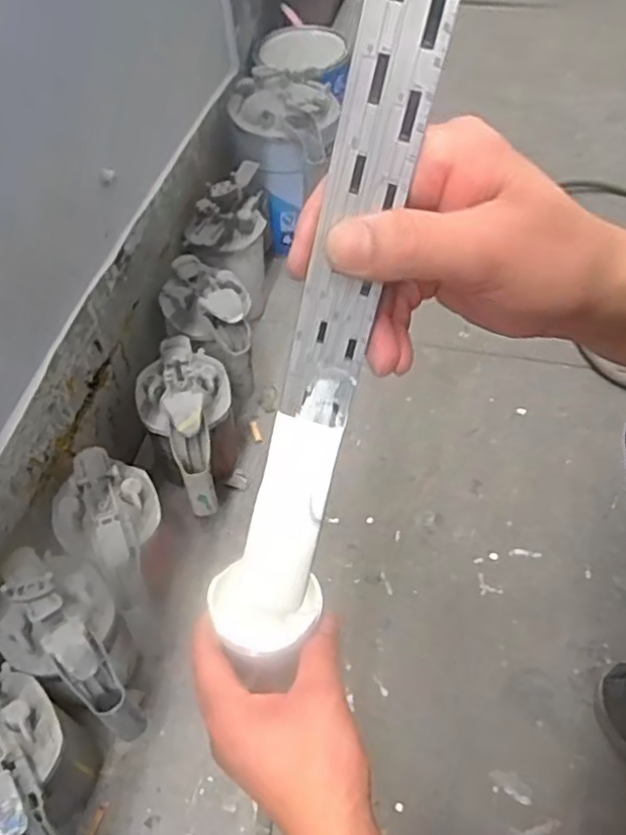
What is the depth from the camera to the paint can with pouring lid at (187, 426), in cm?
78.2
